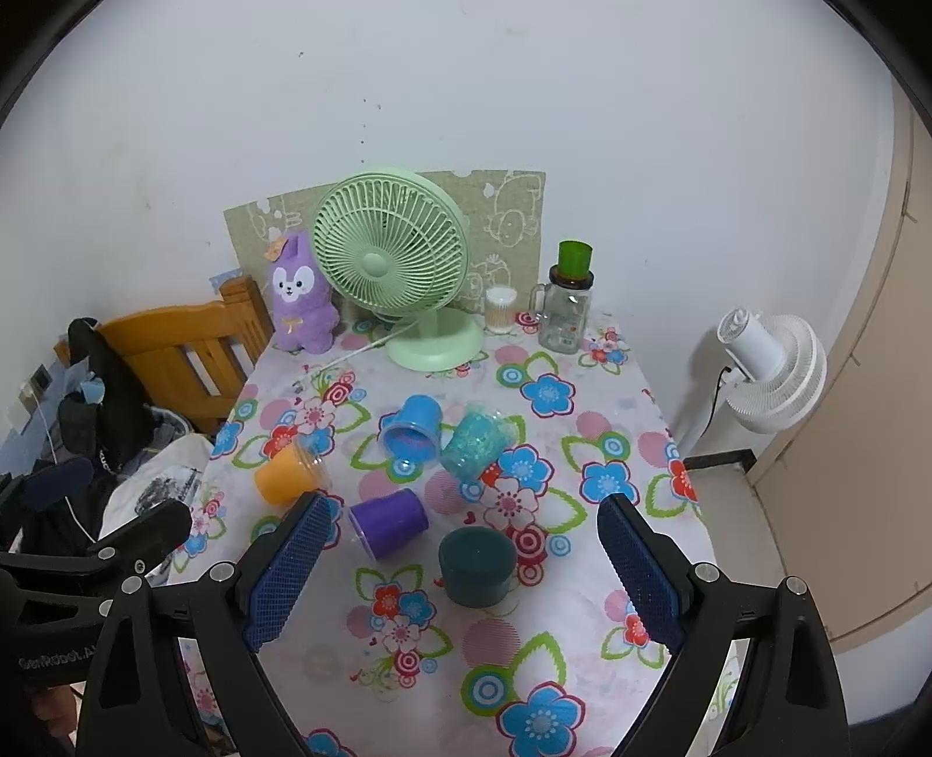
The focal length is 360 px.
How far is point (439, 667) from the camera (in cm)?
28.2
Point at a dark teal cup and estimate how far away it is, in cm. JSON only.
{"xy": [477, 565], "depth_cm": 26.2}
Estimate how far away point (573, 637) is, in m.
0.295
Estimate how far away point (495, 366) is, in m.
0.587
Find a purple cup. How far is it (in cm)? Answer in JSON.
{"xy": [390, 521], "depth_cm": 34.2}
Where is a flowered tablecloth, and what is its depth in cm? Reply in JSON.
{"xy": [524, 669], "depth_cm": 27.6}
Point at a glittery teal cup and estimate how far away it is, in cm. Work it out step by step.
Pixel: (475, 445)
Edges: (455, 427), (494, 462)
Apparent span = √((494 − 455)² + (462 − 427)²) = 52 px
True span ≈ 6.2 cm
Distance = focal length × true span / apparent span = 360 × 6.2 / 52 = 42.9 cm
